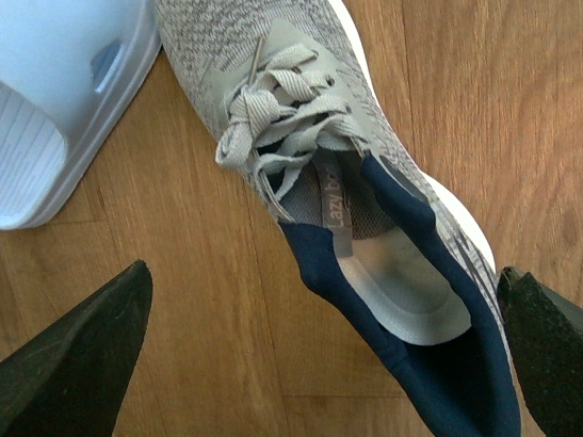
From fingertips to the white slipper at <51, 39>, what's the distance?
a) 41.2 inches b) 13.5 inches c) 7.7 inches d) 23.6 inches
c)

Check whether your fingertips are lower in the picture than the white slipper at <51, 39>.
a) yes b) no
a)

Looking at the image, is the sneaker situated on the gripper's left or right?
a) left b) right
a)

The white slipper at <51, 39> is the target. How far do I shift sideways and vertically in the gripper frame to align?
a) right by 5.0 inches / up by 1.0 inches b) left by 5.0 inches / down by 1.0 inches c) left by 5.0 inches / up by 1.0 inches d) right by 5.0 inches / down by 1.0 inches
c)

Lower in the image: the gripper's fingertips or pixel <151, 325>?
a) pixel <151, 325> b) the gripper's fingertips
a)

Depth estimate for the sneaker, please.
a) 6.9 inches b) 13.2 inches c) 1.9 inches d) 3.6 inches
a)

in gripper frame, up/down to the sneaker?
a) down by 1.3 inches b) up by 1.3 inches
b)

